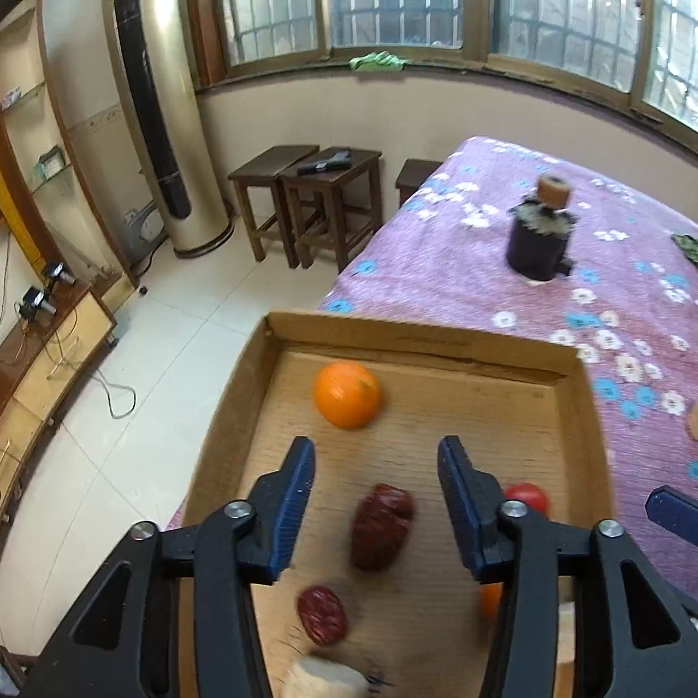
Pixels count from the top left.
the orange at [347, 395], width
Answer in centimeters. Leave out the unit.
3.9

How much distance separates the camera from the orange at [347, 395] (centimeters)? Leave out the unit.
17.1

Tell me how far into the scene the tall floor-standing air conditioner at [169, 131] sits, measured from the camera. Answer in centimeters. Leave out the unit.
105.4

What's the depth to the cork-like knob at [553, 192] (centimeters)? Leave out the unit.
23.3

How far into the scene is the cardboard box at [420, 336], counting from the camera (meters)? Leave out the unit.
0.198

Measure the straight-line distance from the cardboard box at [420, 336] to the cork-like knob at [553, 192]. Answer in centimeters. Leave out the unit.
18.2

